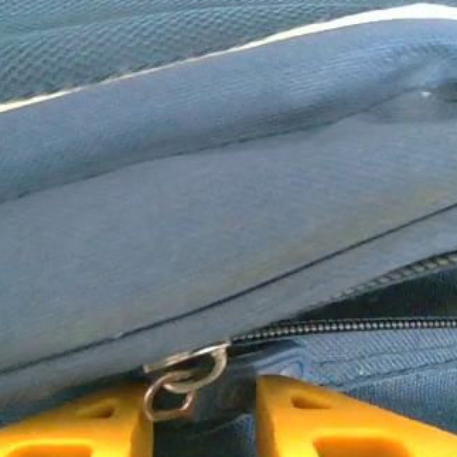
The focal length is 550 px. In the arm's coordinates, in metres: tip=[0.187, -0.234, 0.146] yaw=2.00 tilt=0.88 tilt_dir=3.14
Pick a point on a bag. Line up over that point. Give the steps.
Bag: at (374, 225)
Going straight down, the gripper lands at: (198, 402)
Error right in the image: about 0.009 m
Error up in the image: about 0.024 m
Image right, in the arm's axes = (cos(yaw), sin(yaw)) = (cos(2.00), sin(2.00)) = (-0.416, 0.909)
Image up, in the arm's axes = (-sin(yaw), cos(yaw)) = (-0.909, -0.416)
Move = error right * image right + error up * image up = 0.009 * (-0.416, 0.909) + 0.024 * (-0.909, -0.416) = (-0.026, -0.002) m
New position = tip + move = (0.187, -0.234) + (-0.026, -0.002) = (0.161, -0.236) m
Length of the move = sqrt((-0.026)^2 + (-0.002)^2) = 0.026 m
Lined up before moving (within 0.02 m)? 0.026 >= 0.02, so no
